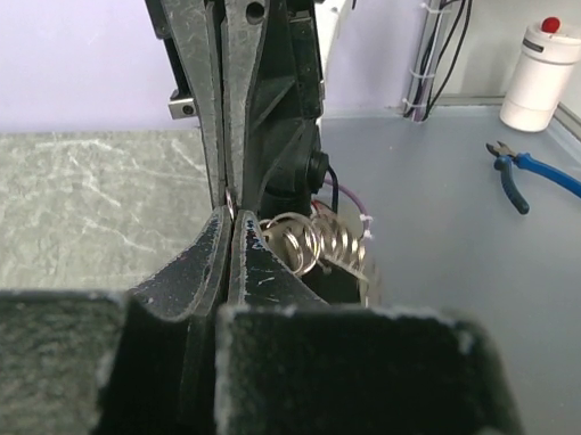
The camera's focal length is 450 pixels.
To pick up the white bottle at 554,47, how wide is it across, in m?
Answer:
Measured across, the white bottle at 554,47 comes to 0.079 metres.
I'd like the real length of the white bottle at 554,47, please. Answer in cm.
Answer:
End to end, the white bottle at 554,47 spans about 17.1 centimetres.
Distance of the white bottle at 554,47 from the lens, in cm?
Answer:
In this image, the depth of the white bottle at 554,47 is roughly 65.0 centimetres.
